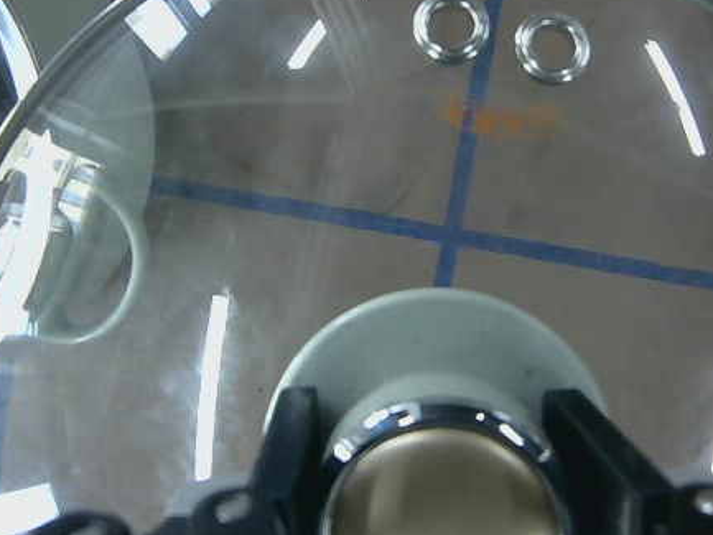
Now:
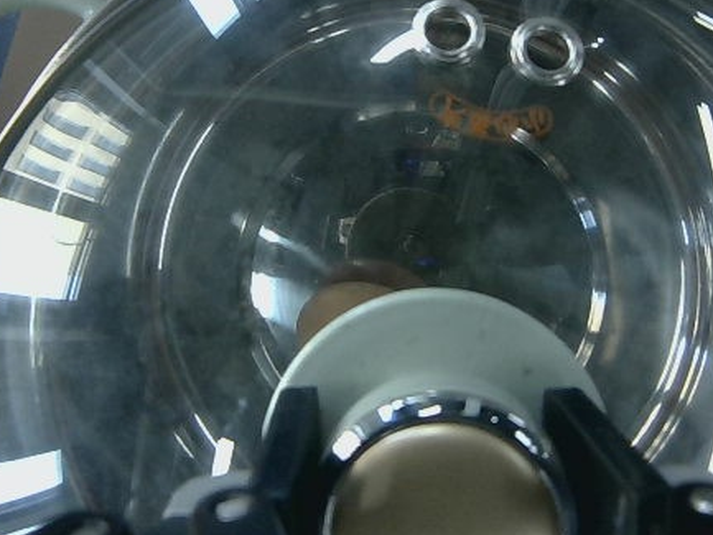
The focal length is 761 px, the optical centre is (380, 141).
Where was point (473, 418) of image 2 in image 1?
moved
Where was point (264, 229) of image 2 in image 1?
out of view
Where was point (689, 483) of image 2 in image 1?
on the gripper
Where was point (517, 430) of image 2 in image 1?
moved
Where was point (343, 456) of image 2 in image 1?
moved
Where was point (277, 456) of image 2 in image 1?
on the gripper
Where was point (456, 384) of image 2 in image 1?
moved
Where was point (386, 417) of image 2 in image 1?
moved
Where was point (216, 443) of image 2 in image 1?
out of view
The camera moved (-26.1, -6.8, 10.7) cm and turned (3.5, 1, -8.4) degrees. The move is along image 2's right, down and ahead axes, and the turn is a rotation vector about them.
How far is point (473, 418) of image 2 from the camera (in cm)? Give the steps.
In image 1: it moved, so can't triangulate
Estimated depth ≈ 12.7 cm
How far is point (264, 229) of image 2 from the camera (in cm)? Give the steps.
In image 1: out of view, so can't triangulate
Estimated depth ≈ 25.7 cm
